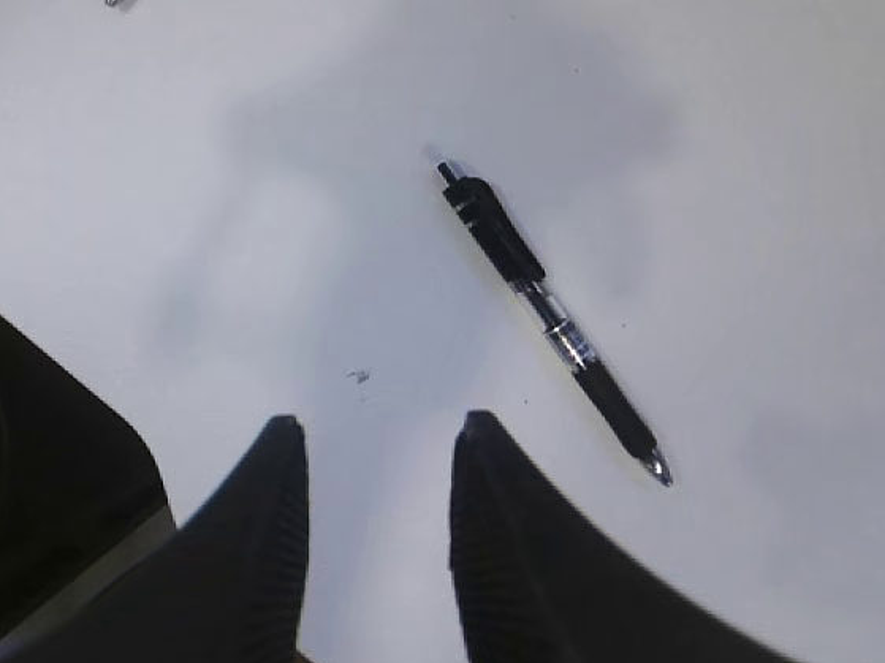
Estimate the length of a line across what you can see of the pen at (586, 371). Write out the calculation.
Physical size ≈ 13.8 cm
Edges: (456, 175), (662, 484)
Size in the image = √((662 − 456)² + (484 − 175)²) = 371 px
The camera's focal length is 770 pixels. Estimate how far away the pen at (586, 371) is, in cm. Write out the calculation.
Distance = focal length × physical size ÷ size in the image = 770 × 13.8 ÷ 371 = 28.6 cm
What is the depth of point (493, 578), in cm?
9.0
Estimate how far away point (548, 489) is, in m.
0.09
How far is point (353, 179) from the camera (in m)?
0.30
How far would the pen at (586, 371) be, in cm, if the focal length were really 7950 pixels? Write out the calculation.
Distance = focal length × physical size ÷ size in the image = 7950 × 13.8 ÷ 371 = 295.7 cm
